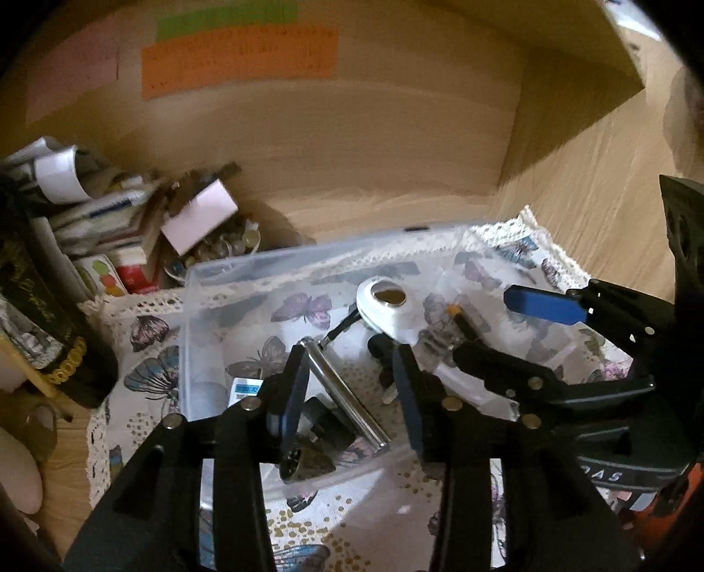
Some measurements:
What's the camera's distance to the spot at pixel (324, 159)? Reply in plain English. The spot at pixel (324, 159) lies at roughly 296 millimeters from the camera.
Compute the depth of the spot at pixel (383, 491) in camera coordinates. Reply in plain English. The camera sees the spot at pixel (383, 491) at a depth of 138 millimeters.
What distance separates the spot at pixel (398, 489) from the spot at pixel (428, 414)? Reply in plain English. A straight line from the spot at pixel (398, 489) to the spot at pixel (428, 414) would be 113 millimeters long.
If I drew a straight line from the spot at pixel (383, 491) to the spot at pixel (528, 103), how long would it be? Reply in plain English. Between the spot at pixel (383, 491) and the spot at pixel (528, 103), the distance is 529 millimeters.
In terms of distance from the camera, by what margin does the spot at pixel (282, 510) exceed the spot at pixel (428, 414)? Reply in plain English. Behind the spot at pixel (428, 414), at a greater camera distance, sits the spot at pixel (282, 510), by 45 millimeters.
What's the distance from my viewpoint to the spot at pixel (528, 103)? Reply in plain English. The distance between the lens and the spot at pixel (528, 103) is 295 millimeters.
